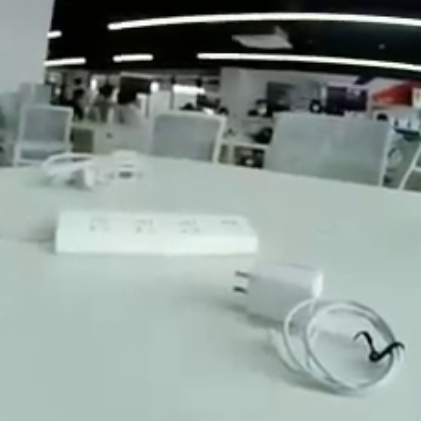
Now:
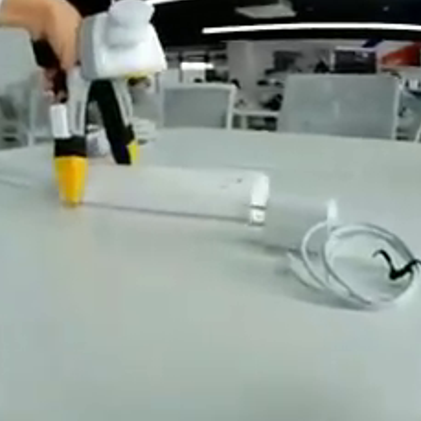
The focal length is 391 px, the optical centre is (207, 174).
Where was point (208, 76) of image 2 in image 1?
[199, 101]
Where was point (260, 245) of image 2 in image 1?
[242, 312]
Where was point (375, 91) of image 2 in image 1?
[367, 134]
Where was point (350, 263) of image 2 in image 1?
[332, 339]
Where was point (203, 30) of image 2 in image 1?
[198, 55]
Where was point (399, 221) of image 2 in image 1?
[381, 280]
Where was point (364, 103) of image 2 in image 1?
[355, 145]
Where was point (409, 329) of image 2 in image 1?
[384, 414]
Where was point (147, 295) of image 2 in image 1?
[126, 362]
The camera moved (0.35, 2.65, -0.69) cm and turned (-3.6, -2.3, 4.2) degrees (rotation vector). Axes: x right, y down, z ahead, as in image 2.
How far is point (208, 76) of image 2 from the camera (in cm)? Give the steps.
Same point in image 1: (199, 101)
Lens distortion: small
Corrected for the turn = (199, 101) rotated by (3.6, 2.3, -4.2) degrees = (208, 76)
Parallax in x = 208 - 208 = 0 px, too small to triangulate
Estimated depth ≈ 508.3 cm
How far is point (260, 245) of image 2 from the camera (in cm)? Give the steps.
Same point in image 1: (242, 312)
Lens distortion: too large to triangulate
Estimated depth ≈ 28.2 cm
